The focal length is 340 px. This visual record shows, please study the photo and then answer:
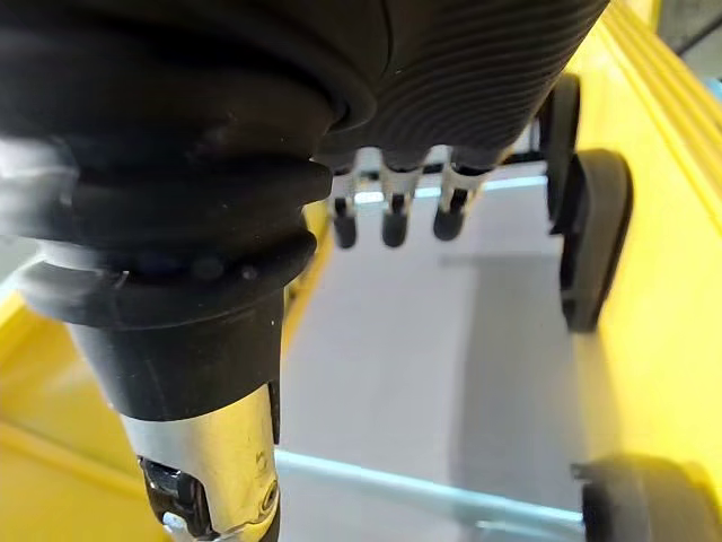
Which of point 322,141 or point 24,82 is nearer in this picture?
point 24,82

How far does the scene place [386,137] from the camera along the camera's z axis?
0.331 feet

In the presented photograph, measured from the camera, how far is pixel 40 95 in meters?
0.038

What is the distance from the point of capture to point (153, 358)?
0.062 metres

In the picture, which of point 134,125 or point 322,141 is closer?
point 134,125

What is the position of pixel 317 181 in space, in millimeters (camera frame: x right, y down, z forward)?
(-7, -21, 70)

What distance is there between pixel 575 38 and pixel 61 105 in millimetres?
94

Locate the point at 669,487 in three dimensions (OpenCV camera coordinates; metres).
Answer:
(0.307, 0.197, 0.323)

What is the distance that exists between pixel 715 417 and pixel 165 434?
1.081 feet

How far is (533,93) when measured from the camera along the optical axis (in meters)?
0.084

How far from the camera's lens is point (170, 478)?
0.078 m

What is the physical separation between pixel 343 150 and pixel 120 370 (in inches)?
3.31

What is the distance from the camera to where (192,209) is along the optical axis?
0.164ft

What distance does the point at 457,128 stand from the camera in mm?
97

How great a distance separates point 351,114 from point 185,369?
0.061 meters

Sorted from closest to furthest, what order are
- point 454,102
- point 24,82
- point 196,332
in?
point 24,82 → point 196,332 → point 454,102

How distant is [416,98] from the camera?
8.4 centimetres

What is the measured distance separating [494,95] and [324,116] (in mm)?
47

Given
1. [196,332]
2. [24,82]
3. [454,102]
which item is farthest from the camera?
[454,102]

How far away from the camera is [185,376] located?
0.214ft

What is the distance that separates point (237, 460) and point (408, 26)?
99 mm

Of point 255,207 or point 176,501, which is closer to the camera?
point 255,207

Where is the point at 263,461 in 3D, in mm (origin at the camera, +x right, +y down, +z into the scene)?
(-23, 46, 88)
